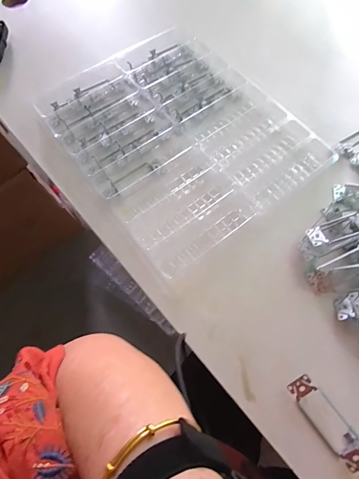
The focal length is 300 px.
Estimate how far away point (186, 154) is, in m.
0.50
